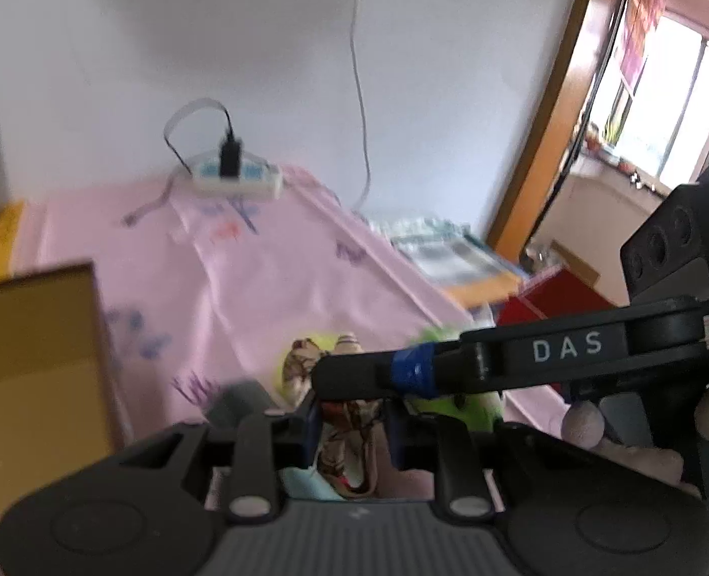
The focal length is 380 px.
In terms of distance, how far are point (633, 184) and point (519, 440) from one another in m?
2.495

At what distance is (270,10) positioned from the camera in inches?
21.19

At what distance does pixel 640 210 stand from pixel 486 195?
1.387 metres

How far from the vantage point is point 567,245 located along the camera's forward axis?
7.643 feet

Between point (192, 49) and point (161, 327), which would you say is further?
point (192, 49)

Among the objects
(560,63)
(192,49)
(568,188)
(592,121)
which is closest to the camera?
(192,49)

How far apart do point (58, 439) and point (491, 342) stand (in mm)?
327

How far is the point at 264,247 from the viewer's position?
51.8 centimetres

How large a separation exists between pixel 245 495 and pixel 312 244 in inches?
19.74

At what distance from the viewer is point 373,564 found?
0.044 metres

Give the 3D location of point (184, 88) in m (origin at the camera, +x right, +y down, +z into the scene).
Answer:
(-0.300, -0.355, 0.549)

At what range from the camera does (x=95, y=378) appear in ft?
0.915

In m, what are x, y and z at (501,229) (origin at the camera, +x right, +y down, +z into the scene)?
(0.602, -0.243, 1.451)

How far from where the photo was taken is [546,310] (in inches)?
28.83

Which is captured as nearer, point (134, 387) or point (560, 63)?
point (134, 387)

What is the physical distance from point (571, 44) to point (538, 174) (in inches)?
22.21

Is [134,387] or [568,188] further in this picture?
[568,188]

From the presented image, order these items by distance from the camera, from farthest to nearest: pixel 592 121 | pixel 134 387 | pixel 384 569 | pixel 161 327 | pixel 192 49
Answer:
pixel 592 121
pixel 192 49
pixel 161 327
pixel 134 387
pixel 384 569

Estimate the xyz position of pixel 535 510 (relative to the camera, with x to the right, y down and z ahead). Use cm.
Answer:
(3.2, 3.9, 5.2)

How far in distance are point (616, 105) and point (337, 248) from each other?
2.354 metres

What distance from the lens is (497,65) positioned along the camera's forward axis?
0.936 m

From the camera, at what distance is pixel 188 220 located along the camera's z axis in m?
0.535

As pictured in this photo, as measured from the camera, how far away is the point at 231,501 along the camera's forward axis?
5.9 cm
